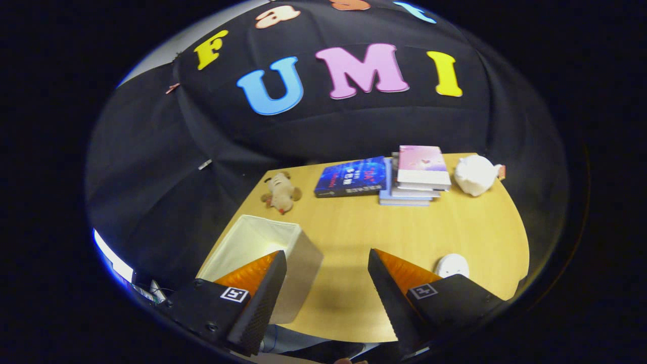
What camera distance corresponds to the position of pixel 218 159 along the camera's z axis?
93.4 centimetres

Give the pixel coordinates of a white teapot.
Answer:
(475, 174)

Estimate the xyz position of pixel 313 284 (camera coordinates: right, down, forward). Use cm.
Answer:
(-3.8, 28.4, 35.8)

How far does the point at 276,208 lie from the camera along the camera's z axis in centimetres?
62.7

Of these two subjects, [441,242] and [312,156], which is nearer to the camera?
[441,242]

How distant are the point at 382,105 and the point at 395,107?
0.06 m

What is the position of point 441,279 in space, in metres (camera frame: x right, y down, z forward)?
(0.070, 0.065, 0.069)

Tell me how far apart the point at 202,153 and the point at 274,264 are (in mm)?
1153

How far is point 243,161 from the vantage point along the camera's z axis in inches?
38.84

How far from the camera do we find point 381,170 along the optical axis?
564mm

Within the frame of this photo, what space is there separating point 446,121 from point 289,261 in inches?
34.97

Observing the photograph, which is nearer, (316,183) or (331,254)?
(331,254)

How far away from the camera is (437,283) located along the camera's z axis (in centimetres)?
6.6

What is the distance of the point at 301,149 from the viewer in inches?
34.69

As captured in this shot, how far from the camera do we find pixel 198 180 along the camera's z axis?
2.740 feet

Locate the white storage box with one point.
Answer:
(263, 252)

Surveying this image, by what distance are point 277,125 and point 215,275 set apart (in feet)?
2.64

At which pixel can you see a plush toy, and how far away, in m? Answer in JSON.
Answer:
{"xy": [281, 192], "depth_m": 0.650}

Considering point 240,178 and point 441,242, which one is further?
point 240,178

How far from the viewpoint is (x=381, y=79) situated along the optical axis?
52.4cm
